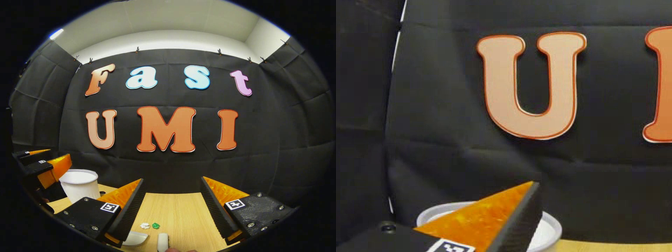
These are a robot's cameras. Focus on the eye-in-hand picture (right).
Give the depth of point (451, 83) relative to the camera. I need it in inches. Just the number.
27

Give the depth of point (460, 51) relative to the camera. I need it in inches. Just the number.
26

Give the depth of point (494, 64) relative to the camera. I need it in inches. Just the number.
24

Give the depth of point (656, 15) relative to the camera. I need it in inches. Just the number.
18

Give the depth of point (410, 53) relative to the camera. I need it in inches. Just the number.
28

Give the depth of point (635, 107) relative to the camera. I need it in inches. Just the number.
20

